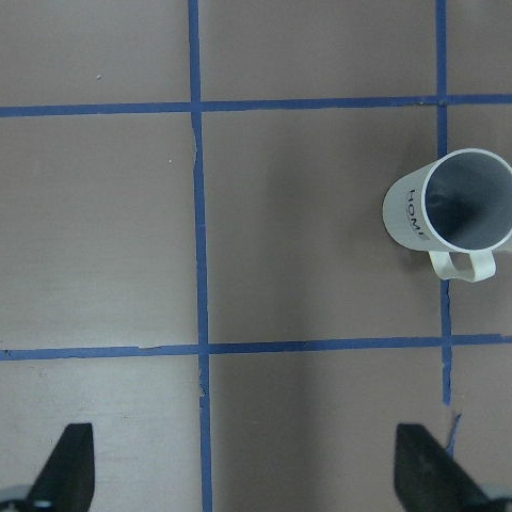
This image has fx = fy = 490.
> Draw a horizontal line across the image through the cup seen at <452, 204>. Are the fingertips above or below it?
below
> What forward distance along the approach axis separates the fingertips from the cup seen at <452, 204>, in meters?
0.330 meters
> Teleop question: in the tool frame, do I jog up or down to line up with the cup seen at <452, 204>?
up
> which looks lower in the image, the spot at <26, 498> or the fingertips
the spot at <26, 498>
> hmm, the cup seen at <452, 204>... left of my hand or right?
right
